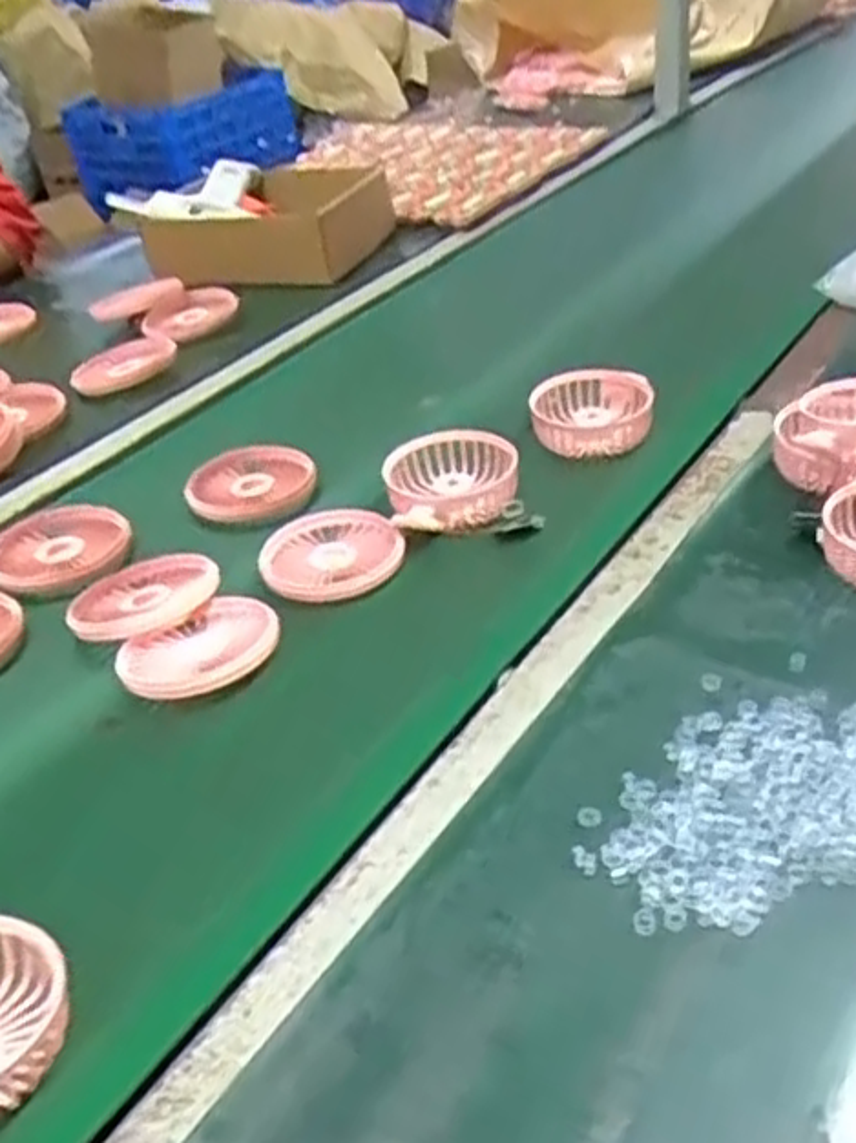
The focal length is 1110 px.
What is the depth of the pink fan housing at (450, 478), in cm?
74.9
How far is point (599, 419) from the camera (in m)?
0.803
